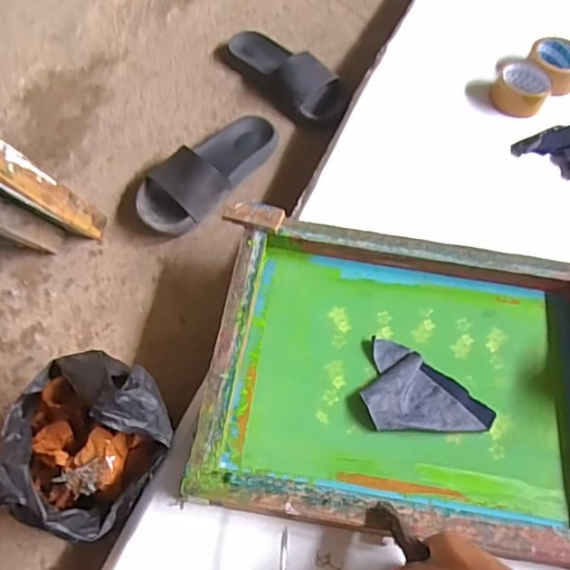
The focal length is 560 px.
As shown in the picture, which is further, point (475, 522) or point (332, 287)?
point (332, 287)

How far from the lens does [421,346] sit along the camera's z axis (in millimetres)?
679

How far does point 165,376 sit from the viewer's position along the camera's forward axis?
70.8 centimetres

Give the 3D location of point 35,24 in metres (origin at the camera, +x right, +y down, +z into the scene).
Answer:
(-0.468, -0.489, 1.043)

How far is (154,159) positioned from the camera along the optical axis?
2.953 ft

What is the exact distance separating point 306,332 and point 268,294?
0.071m

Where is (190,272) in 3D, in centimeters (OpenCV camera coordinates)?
(-13.7, -1.8, 80.2)

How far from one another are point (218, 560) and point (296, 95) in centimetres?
70.6

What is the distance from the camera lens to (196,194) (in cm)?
81.7

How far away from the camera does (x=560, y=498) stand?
1.949 ft

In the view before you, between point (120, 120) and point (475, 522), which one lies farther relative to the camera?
point (120, 120)

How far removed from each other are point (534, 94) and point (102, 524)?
813mm

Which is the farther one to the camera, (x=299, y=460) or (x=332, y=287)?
(x=332, y=287)

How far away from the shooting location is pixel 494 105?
33.87 inches

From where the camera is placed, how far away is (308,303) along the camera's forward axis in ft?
2.305

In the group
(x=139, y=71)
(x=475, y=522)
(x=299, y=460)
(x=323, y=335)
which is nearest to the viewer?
(x=475, y=522)

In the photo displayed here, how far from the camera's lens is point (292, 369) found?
0.659m

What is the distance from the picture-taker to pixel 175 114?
37.43 inches

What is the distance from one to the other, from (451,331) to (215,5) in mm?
795

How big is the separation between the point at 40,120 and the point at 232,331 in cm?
55.8

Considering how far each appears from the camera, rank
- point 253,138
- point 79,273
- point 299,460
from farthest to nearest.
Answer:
point 253,138 → point 79,273 → point 299,460

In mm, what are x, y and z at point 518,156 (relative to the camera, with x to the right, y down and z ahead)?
(348, -192, 827)

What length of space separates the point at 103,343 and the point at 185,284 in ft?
0.453
